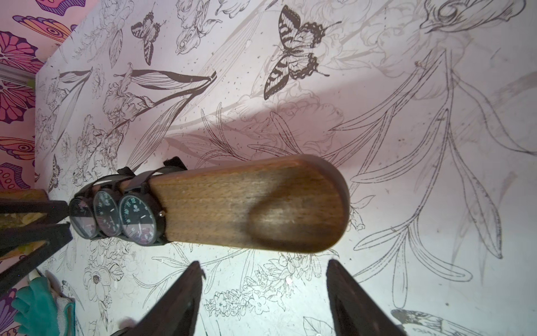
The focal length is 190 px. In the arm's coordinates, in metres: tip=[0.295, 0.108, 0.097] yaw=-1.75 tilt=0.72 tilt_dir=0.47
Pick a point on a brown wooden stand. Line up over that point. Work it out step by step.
Brown wooden stand: pixel (232, 209)
Spot straight below the gripper: (310, 232)
Error right in the image ≈ -0.025 m
Error up in the image ≈ 0.028 m
Image right, in the arm's axes = (cos(yaw), sin(yaw)) = (cos(-1.75), sin(-1.75)) = (-0.178, -0.984)
Image up, in the arm's axes = (-sin(yaw), cos(yaw)) = (0.984, -0.178)
Move = error right · image right + error up · image up = -0.025 · (-0.178, -0.984) + 0.028 · (0.984, -0.178) = (0.032, 0.020) m
Goal = tip + move = (0.295, 0.108) + (0.032, 0.020) = (0.327, 0.128) m
Length of the move = √(0.032² + 0.020²) = 0.038 m
Lined up before moving (within 0.02 m)? 0.038 ≥ 0.02, so no
